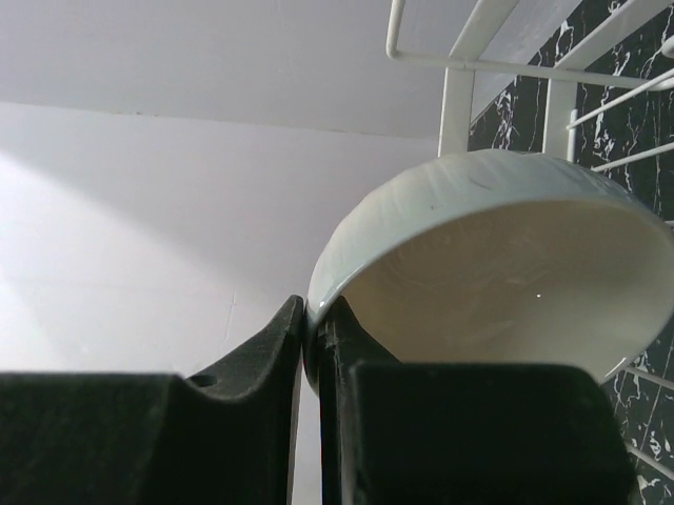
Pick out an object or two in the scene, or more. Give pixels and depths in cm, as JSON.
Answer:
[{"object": "rack post", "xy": [455, 104], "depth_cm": 19.9}]

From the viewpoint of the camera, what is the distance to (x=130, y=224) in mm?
700

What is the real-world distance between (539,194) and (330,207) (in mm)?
597

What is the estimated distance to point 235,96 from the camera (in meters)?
0.600

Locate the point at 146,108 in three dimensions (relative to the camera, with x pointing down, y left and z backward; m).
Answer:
(-0.242, 0.313, -0.673)

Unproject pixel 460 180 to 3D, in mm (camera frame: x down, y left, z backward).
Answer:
(-21, -34, -115)

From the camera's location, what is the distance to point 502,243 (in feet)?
0.572

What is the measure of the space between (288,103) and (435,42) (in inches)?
10.59

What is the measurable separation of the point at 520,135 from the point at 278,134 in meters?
0.429

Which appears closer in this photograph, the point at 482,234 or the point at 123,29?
the point at 482,234

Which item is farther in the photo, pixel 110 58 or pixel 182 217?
pixel 182 217

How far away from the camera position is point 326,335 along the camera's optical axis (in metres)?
0.109

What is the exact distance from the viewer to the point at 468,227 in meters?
0.174

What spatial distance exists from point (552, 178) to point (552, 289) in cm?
8.0

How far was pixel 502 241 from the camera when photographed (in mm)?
174

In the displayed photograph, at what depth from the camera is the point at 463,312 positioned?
0.188 meters

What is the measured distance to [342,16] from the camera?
38.0 cm

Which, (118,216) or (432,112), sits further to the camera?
(118,216)
